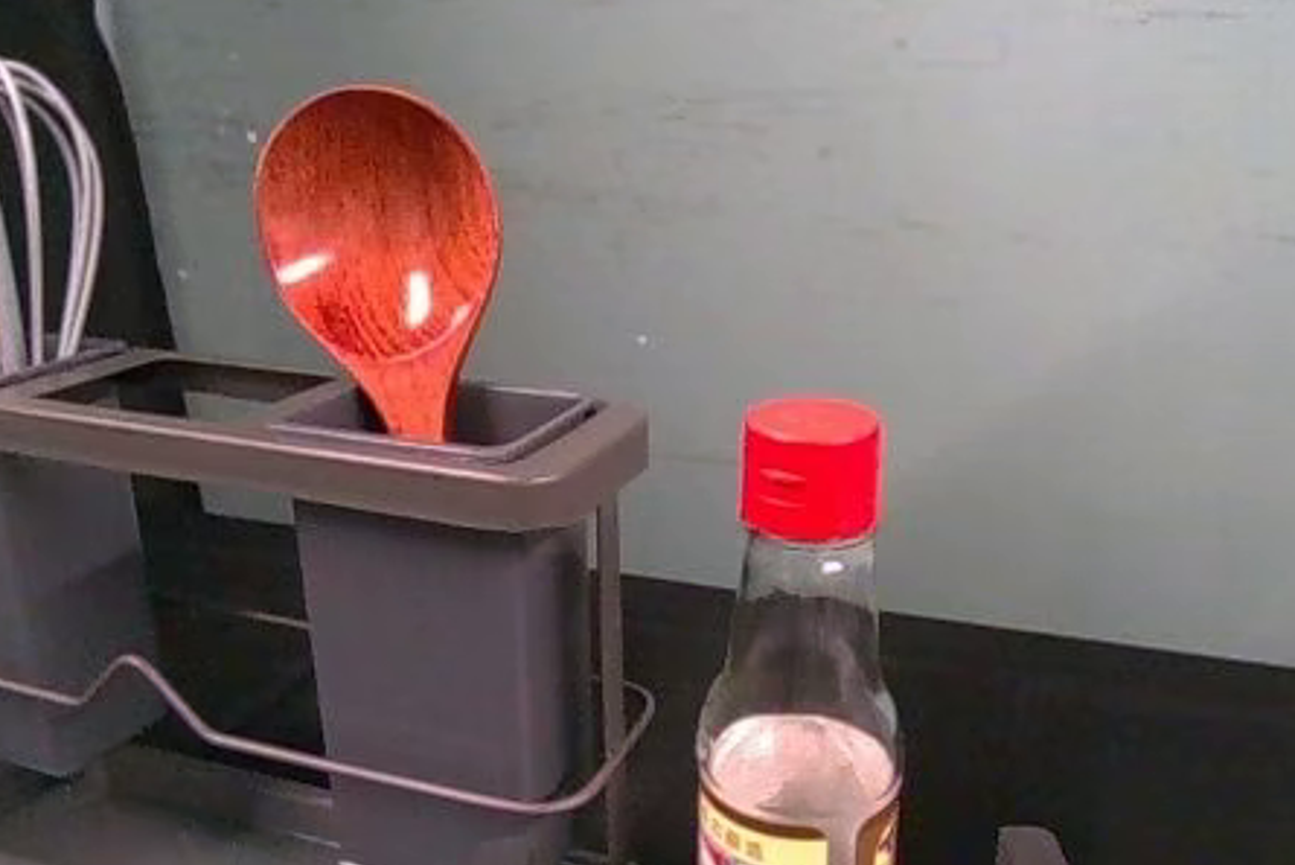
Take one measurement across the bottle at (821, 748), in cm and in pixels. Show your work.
Real span: about 4.5 cm
Edge pixels: (696, 748), (900, 748)
Span in pixels = 900 - 696 = 204 px
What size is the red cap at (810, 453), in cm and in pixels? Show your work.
Real span: about 3.1 cm
Edge pixels: (810, 400), (810, 543)
Span in pixels = 543 - 400 = 143 px
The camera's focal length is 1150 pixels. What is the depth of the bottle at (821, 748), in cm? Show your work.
Distance from the camera = focal length * real span / span in pixels = 1150 * 4.5 / 204 = 25.4 cm
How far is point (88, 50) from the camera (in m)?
0.883
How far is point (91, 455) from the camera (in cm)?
27.0
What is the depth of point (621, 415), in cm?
27.0
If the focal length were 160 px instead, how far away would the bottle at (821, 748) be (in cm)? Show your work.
Distance from the camera = focal length * real span / span in pixels = 160 * 4.5 / 204 = 3.5 cm
